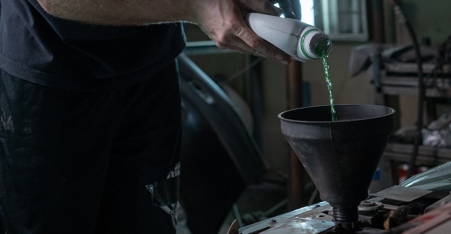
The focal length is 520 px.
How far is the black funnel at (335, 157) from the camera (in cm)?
91.7
